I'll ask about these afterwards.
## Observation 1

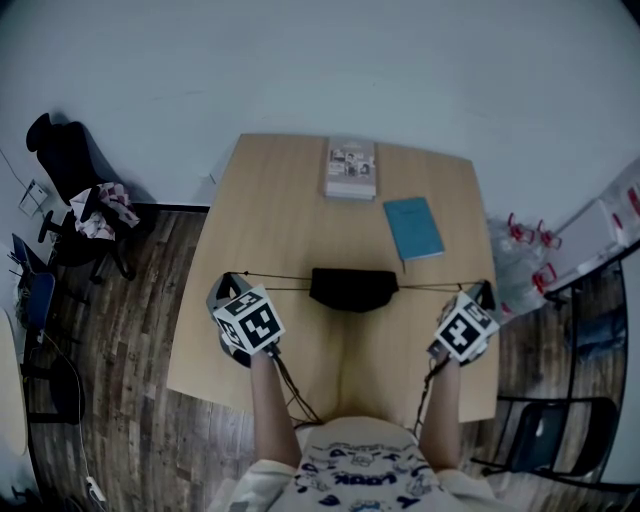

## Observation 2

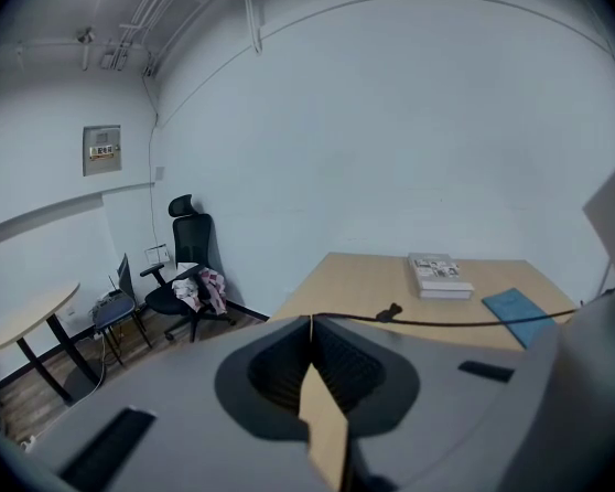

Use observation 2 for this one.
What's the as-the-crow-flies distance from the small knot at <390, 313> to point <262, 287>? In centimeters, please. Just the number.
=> 104.0
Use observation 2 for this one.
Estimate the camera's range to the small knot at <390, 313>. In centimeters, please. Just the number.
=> 40.1
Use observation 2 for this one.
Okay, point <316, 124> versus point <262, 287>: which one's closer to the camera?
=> point <316, 124>
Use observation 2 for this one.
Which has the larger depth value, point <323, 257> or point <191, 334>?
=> point <191, 334>
